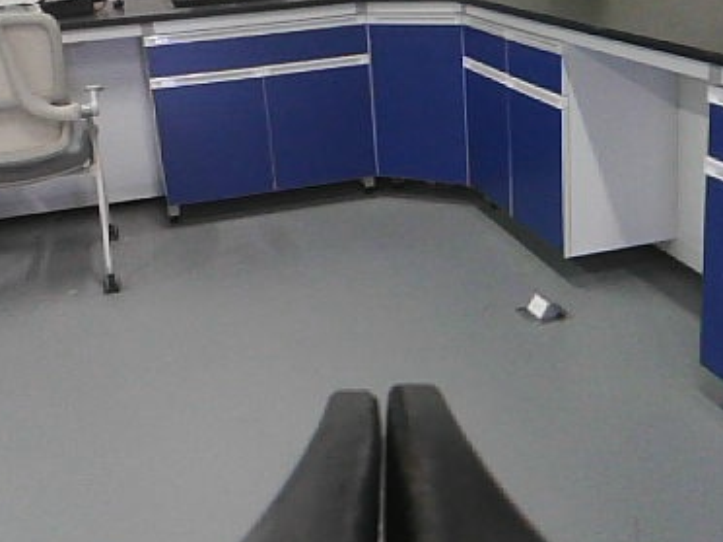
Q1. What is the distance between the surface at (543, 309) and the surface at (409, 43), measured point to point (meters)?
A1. The distance is about 1.222 m.

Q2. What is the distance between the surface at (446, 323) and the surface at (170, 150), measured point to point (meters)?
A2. The distance is about 1.323 m.

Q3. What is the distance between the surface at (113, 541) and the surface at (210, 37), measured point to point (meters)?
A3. The distance is about 1.916 m.

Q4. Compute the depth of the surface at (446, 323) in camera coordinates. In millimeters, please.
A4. The camera is 2470 mm from the surface at (446, 323).

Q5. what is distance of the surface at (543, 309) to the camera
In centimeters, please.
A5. I'd estimate 246.3 cm.

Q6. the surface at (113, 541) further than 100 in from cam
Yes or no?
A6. no

